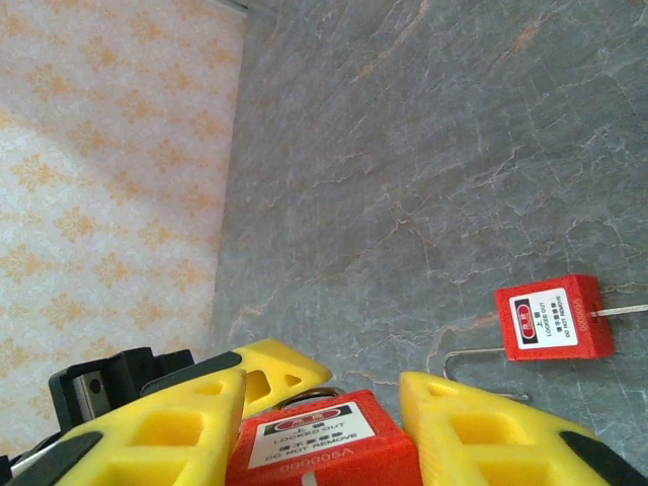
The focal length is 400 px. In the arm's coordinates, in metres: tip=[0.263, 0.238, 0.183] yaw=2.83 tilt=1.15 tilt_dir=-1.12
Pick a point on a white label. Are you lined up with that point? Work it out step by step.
White label: pixel (316, 430)
Going straight down, the gripper lands at: (634, 366)
Error right in the image: about -0.001 m
Error up in the image: about -0.009 m
Image right, in the arm's axes = (cos(yaw), sin(yaw)) = (cos(2.83), sin(2.83)) = (-0.952, 0.307)
Image up, in the arm's axes = (-sin(yaw), cos(yaw)) = (-0.307, -0.952)
Move = error right * image right + error up * image up = -0.001 * (-0.952, 0.307) + (-0.009) * (-0.307, -0.952) = (0.004, 0.008) m
Goal = tip + move = (0.263, 0.238) + (0.004, 0.008) = (0.267, 0.246) m
Distance to move = sqrt(0.004^2 + 0.008^2) = 0.009 m
Lined up (within 0.02 m)? 0.009 < 0.02, so yes
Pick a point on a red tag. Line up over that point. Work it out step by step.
Red tag: pixel (548, 321)
Going straight down, the gripper lands at: (634, 366)
Error right in the image: about -0.025 m
Error up in the image: about 0.021 m
Image right, in the arm's axes = (cos(yaw), sin(yaw)) = (cos(2.83), sin(2.83)) = (-0.952, 0.307)
Image up, in the arm's axes = (-sin(yaw), cos(yaw)) = (-0.307, -0.952)
Move = error right * image right + error up * image up = -0.025 * (-0.952, 0.307) + 0.021 * (-0.307, -0.952) = (0.017, -0.028) m
Goal = tip + move = (0.263, 0.238) + (0.017, -0.028) = (0.280, 0.210) m
Distance to move = sqrt(0.017^2 + (-0.028)^2) = 0.033 m
Lined up to begin with (within 0.02 m)? 0.033 >= 0.02, so no
